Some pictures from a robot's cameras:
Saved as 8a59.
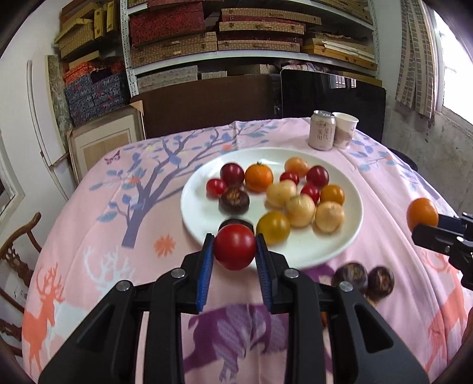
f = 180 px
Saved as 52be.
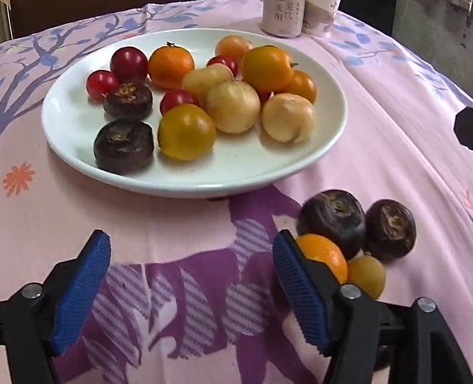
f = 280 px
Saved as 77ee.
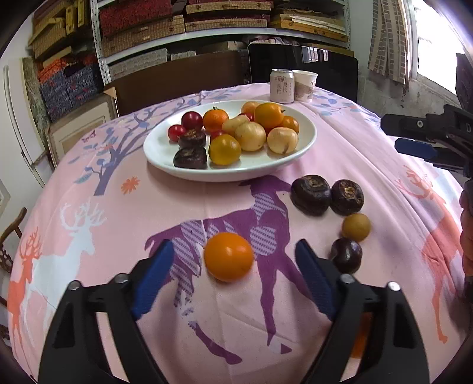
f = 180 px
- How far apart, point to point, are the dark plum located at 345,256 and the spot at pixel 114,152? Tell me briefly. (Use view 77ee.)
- roughly 40.2 cm
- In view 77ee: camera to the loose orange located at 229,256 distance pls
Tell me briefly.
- Roughly 11.6 cm.
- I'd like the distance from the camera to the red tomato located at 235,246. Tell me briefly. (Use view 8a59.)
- Its depth is about 10.6 cm.
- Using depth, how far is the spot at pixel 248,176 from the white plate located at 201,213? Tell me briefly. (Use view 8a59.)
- They're about 8.9 cm apart.
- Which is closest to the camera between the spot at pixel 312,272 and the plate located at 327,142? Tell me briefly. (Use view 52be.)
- The spot at pixel 312,272, I think.
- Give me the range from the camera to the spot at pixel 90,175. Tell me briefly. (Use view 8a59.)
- 38.9 cm.
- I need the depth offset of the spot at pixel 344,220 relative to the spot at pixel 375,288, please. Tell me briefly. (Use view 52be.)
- That's about 2.7 cm.
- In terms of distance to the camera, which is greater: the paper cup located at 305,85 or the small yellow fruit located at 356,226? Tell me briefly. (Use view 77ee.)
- I'd go with the paper cup.
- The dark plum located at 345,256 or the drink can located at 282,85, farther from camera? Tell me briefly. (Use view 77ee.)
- The more distant is the drink can.
